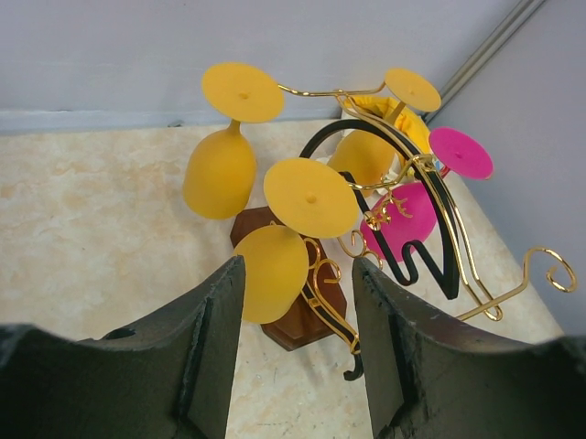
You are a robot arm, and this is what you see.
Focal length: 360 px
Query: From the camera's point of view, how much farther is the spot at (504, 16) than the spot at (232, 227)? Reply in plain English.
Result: Taking the spot at (232, 227) as the reference, the spot at (504, 16) is farther away by 0.192m.
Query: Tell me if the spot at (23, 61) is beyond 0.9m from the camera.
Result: No
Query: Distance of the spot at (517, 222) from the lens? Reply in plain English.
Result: From the viewpoint of this photo, the spot at (517, 222) is 0.805m away.
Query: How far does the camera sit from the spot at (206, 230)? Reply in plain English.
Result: From the viewpoint of this photo, the spot at (206, 230) is 0.519m away.
